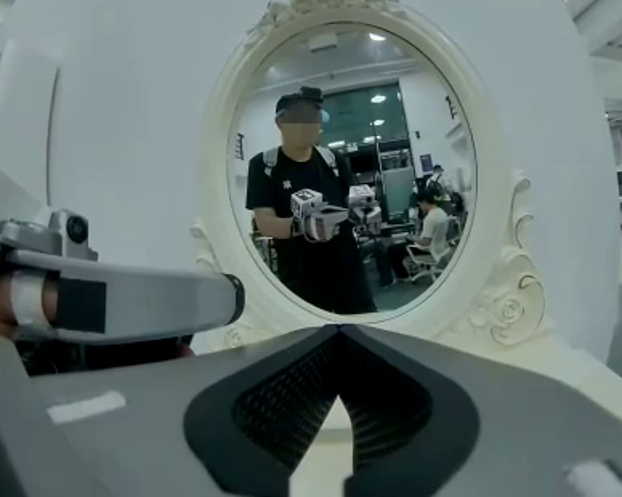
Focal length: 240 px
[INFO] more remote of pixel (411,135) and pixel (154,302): Pixel (411,135).
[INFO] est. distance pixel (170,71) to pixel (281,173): 14 inches.
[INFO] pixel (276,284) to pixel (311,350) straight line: 15 inches.
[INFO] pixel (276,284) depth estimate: 18 inches.
